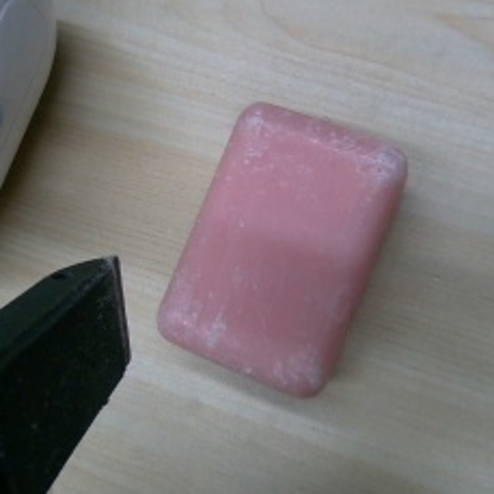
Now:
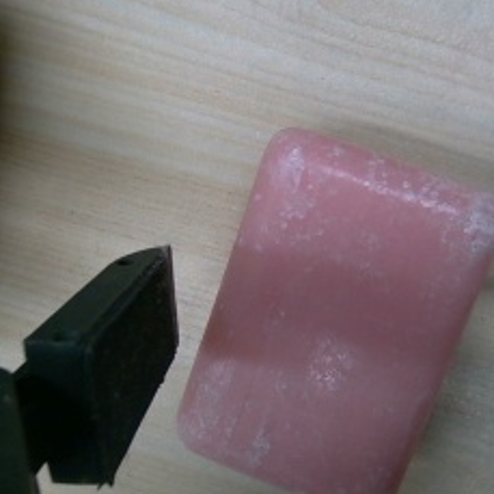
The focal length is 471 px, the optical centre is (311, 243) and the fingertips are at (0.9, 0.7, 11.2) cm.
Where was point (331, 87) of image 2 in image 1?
[295, 91]
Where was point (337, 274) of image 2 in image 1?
[282, 195]
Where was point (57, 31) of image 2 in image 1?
[103, 52]
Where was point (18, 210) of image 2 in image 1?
[55, 178]
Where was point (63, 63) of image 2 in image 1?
[105, 74]
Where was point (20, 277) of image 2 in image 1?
[49, 229]
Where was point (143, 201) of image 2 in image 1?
[150, 171]
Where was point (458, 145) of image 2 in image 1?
[388, 132]
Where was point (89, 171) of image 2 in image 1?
[113, 149]
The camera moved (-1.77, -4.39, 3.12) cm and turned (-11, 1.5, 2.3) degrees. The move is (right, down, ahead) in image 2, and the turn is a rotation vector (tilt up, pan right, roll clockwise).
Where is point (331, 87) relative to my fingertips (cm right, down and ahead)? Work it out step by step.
Same point in image 1: (295, 91)
Lens distortion: small
Corrected for the turn = (295, 91) rotated by (11, -1.5, -2.3) degrees = (272, -16)
Shift in y = -16 - 87 = -103 px
Pixels from centre = -16 - 243 = -259 px
Depth = (focal length * move down - pixels from centre * move ahead) / shift = (471 * (-4.39) - (-259) * 3.12) / (-103) = (-2067.69 - (-808.08)) / (-103) = -1259.61 / (-103) = 12.2 cm
Right of the camera = (x - centre x) * depth / focal length = (331 - 311) * 12.2 / 471 = 0.5 cm
Down from the camera = (y - centre y) * depth / focal length = (87 - 243) * 12.2 / 471 = -4.0 cm
Offset = (right, down, depth) - fingertips = (0.5, -4.0, 12.2) - (0.9, 0.7, 11.2) = (-0.4, -4.7, 1.0) cm
Would the fingertips close on that exact spot? no
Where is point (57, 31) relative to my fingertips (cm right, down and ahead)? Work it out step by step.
Same point in image 1: (103, 52)
Lens distortion: small
Corrected for the turn = (103, 52) rotated by (11, -1.5, -2.3) degrees = (55, -57)
Shift in y = -57 - 31 = -88 px
Pixels from centre = -57 - 243 = -300 px
Depth = (focal length * move down - pixels from centre * move ahead) / shift = (471 * (-4.39) - (-300) * 3.12) / (-88) = (-2067.69 - (-936)) / (-88) = -1131.69 / (-88) = 12.9 cm
Right of the camera = (x - centre x) * depth / focal length = (57 - 311) * 12.9 / 471 = -7.0 cm
Down from the camera = (y - centre y) * depth / focal length = (31 - 243) * 12.9 / 471 = -5.8 cm
Offset = (right, down, depth) - fingertips = (-7.0, -5.8, 12.9) - (0.9, 0.7, 11.2) = (-7.9, -6.5, 1.7) cm
Would the fingertips close on that exact spot? no
